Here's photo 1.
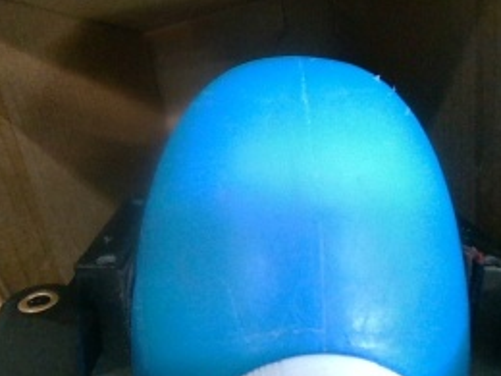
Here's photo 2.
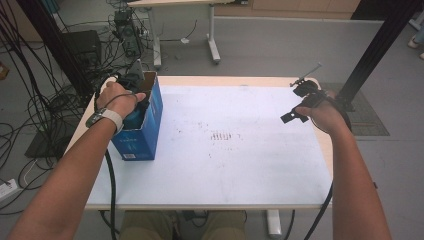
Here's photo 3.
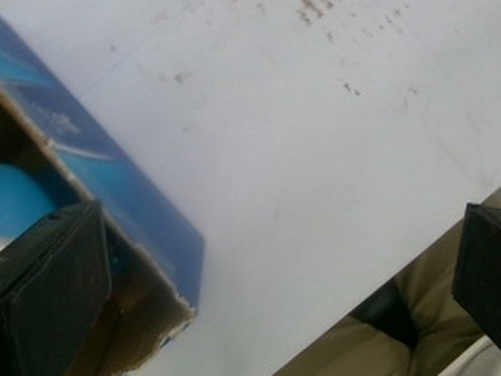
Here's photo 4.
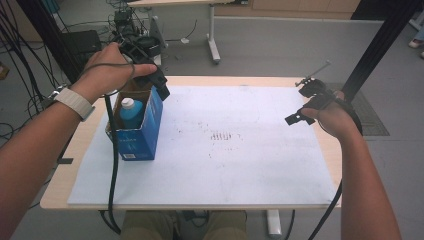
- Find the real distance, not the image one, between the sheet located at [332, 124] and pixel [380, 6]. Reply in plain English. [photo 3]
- I'd say 11.0 centimetres.
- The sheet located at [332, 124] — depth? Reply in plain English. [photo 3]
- About 37.4 centimetres from the camera.
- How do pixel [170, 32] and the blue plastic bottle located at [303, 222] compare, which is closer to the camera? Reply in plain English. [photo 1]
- Looks like the blue plastic bottle located at [303, 222].
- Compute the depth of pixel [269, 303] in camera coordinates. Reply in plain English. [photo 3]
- Looks like 38.1 centimetres.
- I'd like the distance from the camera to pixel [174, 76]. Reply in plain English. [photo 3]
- It's 35.6 centimetres away.
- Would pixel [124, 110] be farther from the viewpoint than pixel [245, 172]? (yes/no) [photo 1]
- Yes.
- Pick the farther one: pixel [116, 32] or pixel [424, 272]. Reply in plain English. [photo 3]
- That would be pixel [424, 272].
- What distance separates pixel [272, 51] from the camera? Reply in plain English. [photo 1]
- It's roughly 20.9 centimetres from the lens.
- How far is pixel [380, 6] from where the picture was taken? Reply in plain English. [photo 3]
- 37.1 centimetres, roughly.
